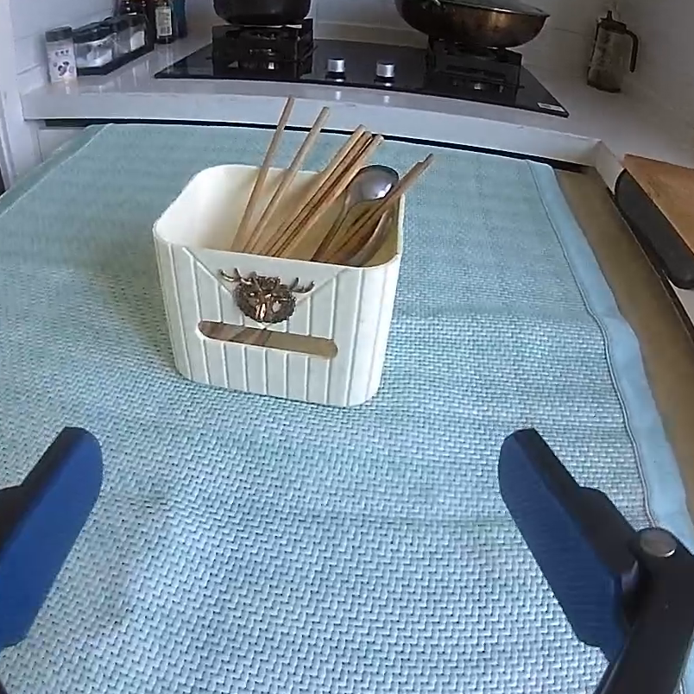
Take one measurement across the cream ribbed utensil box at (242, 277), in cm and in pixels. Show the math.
Actual size ≈ 15.3 cm
Edges: (158, 263), (393, 302)
Apparent size = √((393 − 158)² + (302 − 263)²) = 238 px
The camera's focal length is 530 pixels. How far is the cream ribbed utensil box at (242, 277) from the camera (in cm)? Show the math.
Depth = focal length × actual size ÷ apparent size = 530 × 15.3 ÷ 238 = 34.1 cm
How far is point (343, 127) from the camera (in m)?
0.806
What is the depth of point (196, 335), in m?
0.365
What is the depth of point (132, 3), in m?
1.118
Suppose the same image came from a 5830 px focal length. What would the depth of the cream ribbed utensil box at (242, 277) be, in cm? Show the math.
Depth = focal length × actual size ÷ apparent size = 5830 × 15.3 ÷ 238 = 374.8 cm
